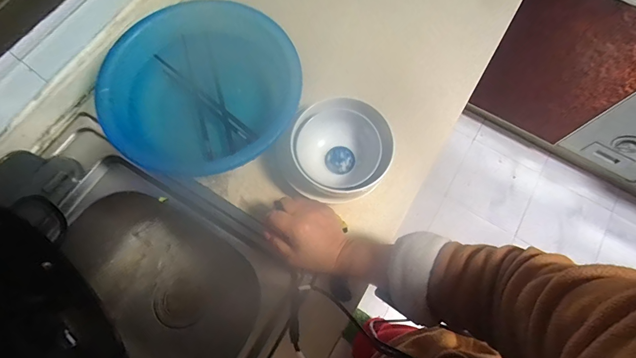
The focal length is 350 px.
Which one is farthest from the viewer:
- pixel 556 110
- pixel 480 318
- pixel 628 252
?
pixel 628 252

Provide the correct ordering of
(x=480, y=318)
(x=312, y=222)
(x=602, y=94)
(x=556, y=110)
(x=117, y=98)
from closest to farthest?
(x=480, y=318) < (x=312, y=222) < (x=117, y=98) < (x=602, y=94) < (x=556, y=110)

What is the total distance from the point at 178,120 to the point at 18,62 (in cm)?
23.2

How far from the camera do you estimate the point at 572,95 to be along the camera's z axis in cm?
109.4

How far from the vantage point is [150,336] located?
0.668 m

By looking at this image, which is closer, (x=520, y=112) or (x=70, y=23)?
(x=70, y=23)

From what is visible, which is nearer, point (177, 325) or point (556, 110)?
point (177, 325)

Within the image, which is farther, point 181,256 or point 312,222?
point 181,256

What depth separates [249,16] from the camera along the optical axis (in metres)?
0.542

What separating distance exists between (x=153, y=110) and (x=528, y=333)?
0.597 m

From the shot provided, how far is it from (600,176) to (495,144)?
39.1 centimetres

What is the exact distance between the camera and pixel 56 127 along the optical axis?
0.597 m

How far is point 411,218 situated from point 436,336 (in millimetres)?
963

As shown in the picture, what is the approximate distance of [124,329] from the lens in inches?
25.75

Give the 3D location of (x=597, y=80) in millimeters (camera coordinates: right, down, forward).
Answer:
(803, -283, 1004)

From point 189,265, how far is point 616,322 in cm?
70.5

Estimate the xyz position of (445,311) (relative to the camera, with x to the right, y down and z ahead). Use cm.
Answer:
(14.1, 14.6, 38.6)

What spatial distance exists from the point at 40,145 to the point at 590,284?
2.489 feet

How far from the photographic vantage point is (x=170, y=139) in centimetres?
57.3

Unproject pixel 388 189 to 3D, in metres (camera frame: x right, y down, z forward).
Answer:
(0.116, 0.018, 0.578)

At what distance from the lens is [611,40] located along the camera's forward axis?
2.912 feet

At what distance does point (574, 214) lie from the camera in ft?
4.510

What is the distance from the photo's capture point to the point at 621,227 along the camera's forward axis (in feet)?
4.409
